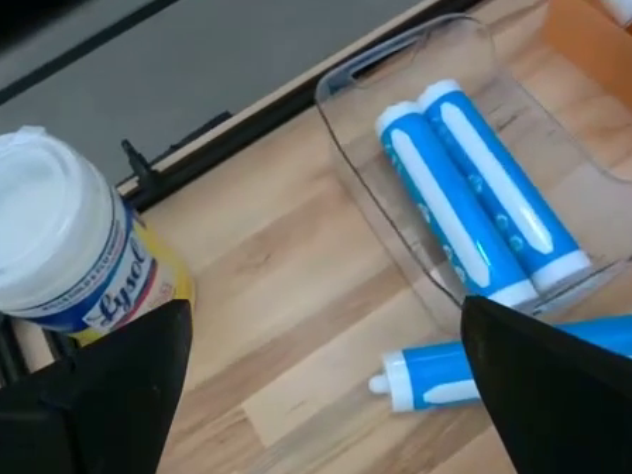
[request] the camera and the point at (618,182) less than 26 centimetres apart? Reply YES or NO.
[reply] NO
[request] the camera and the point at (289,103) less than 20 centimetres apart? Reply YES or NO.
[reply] NO
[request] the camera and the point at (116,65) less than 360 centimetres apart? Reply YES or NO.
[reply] YES
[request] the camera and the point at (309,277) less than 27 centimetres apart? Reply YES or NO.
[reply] NO
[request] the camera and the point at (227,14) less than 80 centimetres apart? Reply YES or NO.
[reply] NO
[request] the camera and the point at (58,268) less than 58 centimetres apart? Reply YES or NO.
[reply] YES
